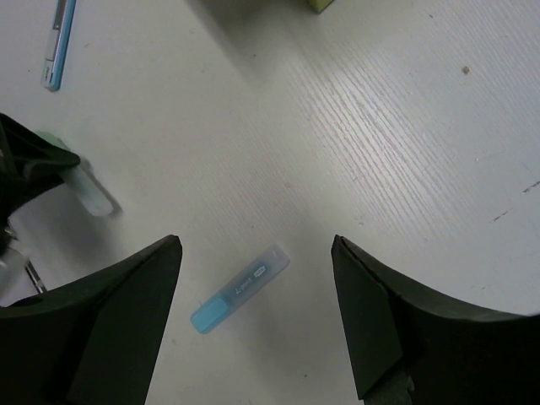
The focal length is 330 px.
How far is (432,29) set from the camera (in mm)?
282

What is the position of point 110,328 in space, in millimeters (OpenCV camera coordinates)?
(-42, 32, 86)

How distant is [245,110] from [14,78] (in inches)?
11.11

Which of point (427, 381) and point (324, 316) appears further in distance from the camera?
point (324, 316)

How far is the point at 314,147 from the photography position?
12.13 inches

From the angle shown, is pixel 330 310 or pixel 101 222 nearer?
pixel 330 310

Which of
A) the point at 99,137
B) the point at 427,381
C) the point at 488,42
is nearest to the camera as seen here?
the point at 427,381

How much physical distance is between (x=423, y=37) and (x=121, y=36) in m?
0.298

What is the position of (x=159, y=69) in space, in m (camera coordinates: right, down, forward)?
(-0.115, -0.142, 0.338)

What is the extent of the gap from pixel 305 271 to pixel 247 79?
0.193m

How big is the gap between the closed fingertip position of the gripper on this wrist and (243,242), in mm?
179

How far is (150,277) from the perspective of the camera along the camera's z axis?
11.4 cm

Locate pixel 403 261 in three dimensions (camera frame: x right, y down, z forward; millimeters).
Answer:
(120, 49, 296)

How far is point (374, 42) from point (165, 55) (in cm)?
20.4

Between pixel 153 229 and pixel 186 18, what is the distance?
217mm

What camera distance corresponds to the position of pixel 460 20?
10.93 inches

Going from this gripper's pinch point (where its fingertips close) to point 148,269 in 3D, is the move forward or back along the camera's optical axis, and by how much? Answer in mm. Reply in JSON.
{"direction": "back", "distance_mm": 36}

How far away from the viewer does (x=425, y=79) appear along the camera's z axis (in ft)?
0.936

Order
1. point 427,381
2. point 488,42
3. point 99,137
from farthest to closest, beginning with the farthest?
point 99,137 → point 488,42 → point 427,381

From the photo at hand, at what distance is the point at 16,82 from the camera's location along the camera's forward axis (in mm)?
376

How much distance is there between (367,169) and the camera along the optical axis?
29.9 cm

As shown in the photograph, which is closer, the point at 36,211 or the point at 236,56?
the point at 236,56

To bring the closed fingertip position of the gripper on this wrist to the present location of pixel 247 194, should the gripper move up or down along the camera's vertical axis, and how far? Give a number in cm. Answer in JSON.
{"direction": "up", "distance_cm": 2.9}

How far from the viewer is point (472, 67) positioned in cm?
27.7

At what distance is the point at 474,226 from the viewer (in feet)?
0.927

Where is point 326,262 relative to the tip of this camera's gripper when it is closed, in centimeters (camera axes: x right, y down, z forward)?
(5.9, 3.5, 16.1)

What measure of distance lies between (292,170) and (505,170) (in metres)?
0.182
